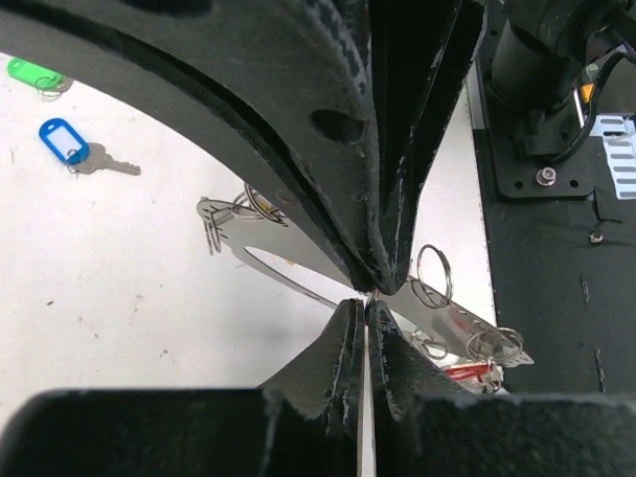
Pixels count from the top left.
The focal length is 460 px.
### Of the two upright gridlines in a rule-of-thirds overlay, which one, right or left, is closer to the green tag at (35, 78)?
left

### To nudge the green tag at (35, 78) with the gripper, which way should the gripper head, left or right, from the camera's view?
left

